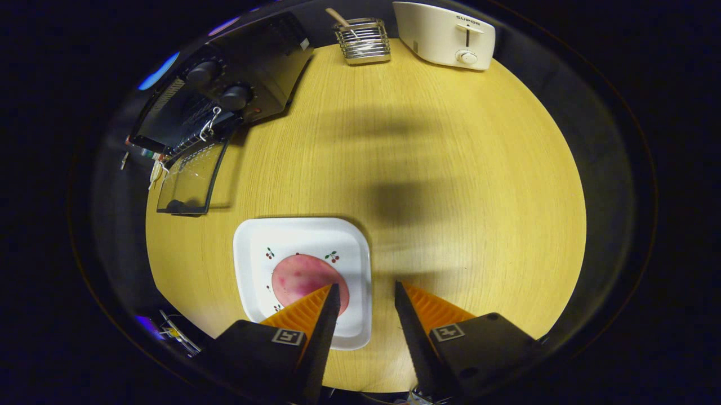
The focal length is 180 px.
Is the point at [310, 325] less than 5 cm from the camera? No.
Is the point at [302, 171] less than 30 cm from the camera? Yes.
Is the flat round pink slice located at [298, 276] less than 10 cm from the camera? No.
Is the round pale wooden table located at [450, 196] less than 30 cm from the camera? Yes.
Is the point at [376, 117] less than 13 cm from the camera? No.
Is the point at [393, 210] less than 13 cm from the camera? No.
